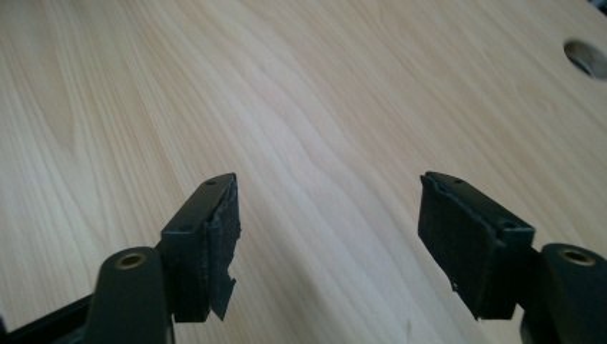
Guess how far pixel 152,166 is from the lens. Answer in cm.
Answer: 15.5 centimeters
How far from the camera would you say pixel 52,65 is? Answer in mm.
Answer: 169 millimeters
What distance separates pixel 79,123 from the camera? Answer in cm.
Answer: 15.8 centimeters
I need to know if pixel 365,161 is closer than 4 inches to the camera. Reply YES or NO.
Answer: NO
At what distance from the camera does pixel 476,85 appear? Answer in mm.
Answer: 230 millimeters
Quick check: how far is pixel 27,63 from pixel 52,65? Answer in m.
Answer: 0.011 meters
